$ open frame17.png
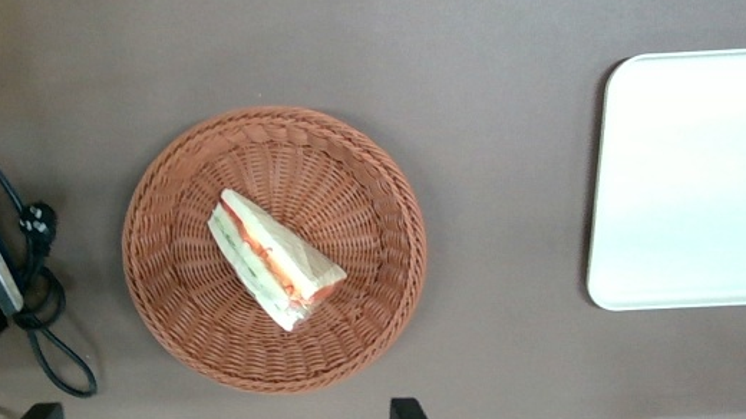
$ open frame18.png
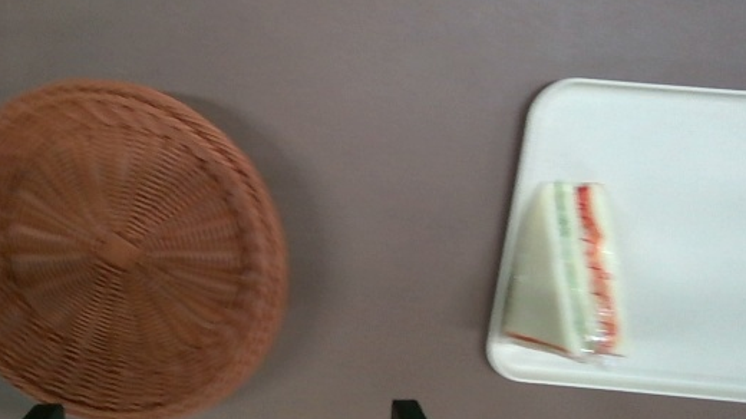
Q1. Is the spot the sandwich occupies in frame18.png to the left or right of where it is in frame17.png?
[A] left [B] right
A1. B

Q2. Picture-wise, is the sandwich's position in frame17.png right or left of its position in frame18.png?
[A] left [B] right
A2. A

